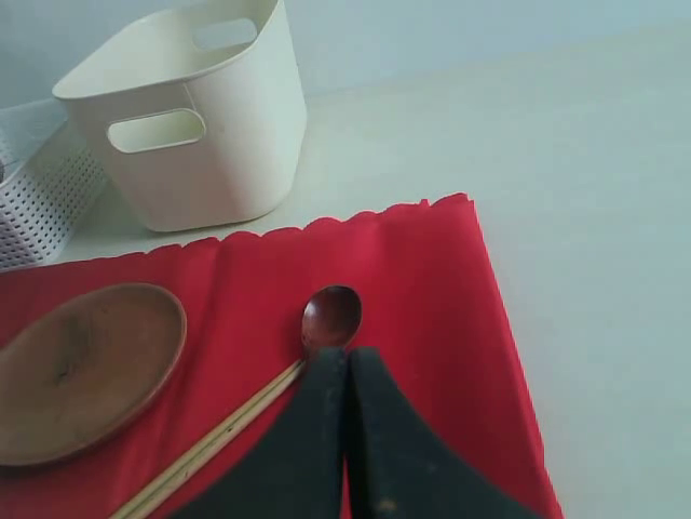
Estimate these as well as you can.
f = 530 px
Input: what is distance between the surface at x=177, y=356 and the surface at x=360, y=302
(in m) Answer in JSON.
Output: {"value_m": 0.126}
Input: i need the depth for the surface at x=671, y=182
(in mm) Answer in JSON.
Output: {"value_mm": 403}
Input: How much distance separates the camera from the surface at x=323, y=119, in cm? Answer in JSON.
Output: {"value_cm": 62.3}
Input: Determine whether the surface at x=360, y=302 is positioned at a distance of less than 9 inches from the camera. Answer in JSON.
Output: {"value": false}
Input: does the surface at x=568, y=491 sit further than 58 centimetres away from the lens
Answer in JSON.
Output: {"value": false}
